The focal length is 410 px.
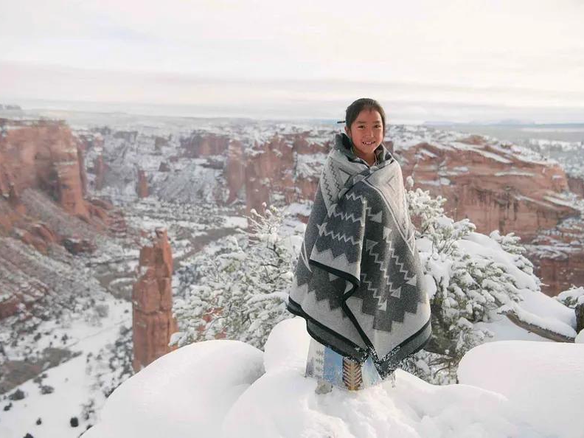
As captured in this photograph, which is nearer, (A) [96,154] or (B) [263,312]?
(B) [263,312]

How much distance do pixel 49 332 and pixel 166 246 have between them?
12.8 meters

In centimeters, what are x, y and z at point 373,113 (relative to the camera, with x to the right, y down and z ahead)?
(41, -54, 211)

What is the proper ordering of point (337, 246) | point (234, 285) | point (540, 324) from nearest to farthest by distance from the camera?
point (337, 246) < point (540, 324) < point (234, 285)

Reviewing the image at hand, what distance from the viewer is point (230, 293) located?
262 inches

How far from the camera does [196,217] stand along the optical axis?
57615 millimetres

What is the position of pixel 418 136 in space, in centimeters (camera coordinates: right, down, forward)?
(796, -518, 2606)

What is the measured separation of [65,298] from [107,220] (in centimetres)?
1980

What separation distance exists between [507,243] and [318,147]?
2431 centimetres

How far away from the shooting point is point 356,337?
216cm

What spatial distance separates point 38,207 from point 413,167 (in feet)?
127

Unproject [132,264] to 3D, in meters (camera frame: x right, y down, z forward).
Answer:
(-15.69, 4.45, 40.27)

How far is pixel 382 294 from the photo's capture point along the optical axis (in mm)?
2157

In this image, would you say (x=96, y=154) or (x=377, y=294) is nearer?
(x=377, y=294)

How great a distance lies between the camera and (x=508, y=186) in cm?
2262

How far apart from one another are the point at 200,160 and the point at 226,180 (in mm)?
10962

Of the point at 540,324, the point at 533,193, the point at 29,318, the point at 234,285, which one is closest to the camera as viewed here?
the point at 540,324

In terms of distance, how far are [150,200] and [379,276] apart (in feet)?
229

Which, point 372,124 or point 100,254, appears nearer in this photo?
point 372,124

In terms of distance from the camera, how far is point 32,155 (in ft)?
148

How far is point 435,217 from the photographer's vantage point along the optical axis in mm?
6286

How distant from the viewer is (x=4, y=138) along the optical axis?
136 ft

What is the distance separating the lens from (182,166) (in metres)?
73.3
